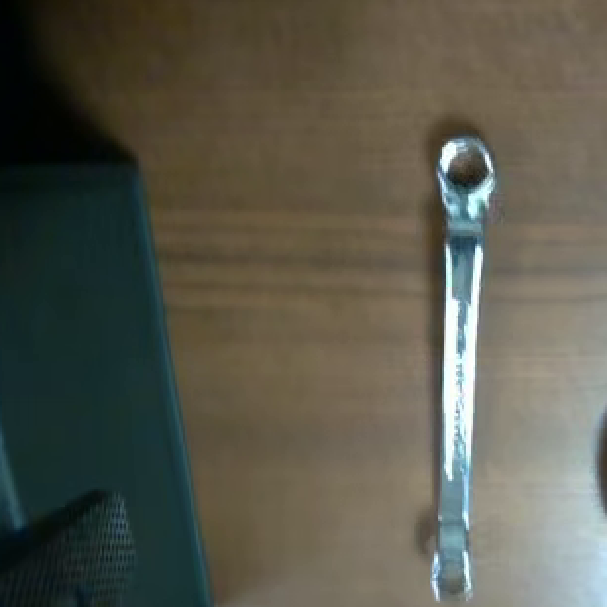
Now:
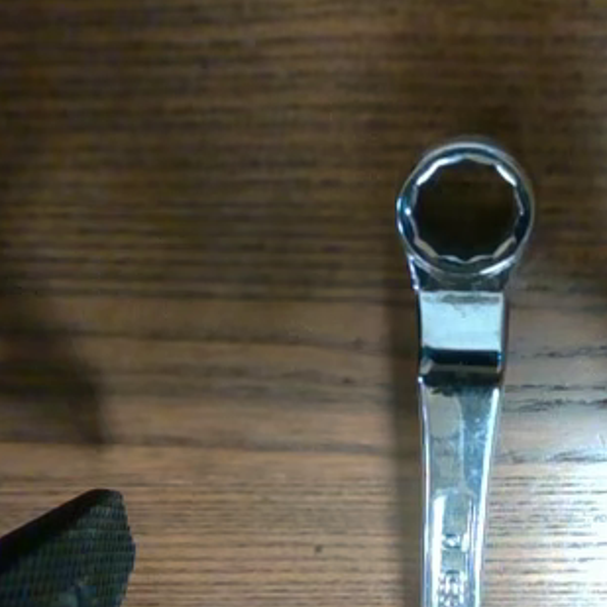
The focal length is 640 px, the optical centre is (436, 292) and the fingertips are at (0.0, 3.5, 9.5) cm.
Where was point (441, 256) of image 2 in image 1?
[454, 186]
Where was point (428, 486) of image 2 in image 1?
[449, 298]
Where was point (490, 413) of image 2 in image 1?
[477, 263]
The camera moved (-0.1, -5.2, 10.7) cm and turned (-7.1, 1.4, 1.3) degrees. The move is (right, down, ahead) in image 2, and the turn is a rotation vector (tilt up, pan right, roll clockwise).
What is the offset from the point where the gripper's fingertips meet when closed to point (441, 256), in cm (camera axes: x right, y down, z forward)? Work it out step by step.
Same point in image 1: (454, 186)
Lens distortion: small
With the camera's turn undone = (454, 186) rotated by (7.1, -1.4, -1.3) degrees = (435, 102)
Parallax in y = 102 - 256 = -154 px
Pixels from centre = 102 - 292 = -190 px
Depth = (focal length · move down - pixels from centre · move ahead) / parallax = (640 · (-5.2) - (-190) · 10.7) / (-154) = (-3328 - (-2033)) / (-154) = -1295 / (-154) = 8.4 cm
Right of the camera = (x - centre x) · depth / focal length = (441 - 436) · 8.4 / 640 = 0.1 cm
Down from the camera = (y - centre y) · depth / focal length = (256 - 292) · 8.4 / 640 = -0.5 cm
From the fingertips = (right, down, depth) - fingertips = (0.1, -0.5, 8.4) - (0.0, 3.5, 9.5) = (0.1, -4.0, -1.1) cm
Between the fingers? no
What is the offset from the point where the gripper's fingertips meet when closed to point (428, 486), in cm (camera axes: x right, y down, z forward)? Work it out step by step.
Same point in image 1: (449, 298)
Lens distortion: small
With the camera's turn undone = (449, 298) rotated by (7.1, -1.4, -1.3) degrees = (433, 218)
Parallax in y = 218 - 486 = -268 px
Pixels from centre = 218 - 292 = -74 px
Depth = (focal length · move down - pixels from centre · move ahead) / parallax = (640 · (-5.2) - (-74) · 10.7) / (-268) = (-3328 - (-791.8)) / (-268) = -2536.2 / (-268) = 9.5 cm
Right of the camera = (x - centre x) · depth / focal length = (428 - 436) · 9.5 / 640 = -0.1 cm
Down from the camera = (y - centre y) · depth / focal length = (486 - 292) · 9.5 / 640 = 2.9 cm
From the fingertips = (right, down, depth) - fingertips = (-0.1, 2.9, 9.5) - (0.0, 3.5, 9.5) = (-0.1, -0.6, 0.0) cm
Between the fingers? yes
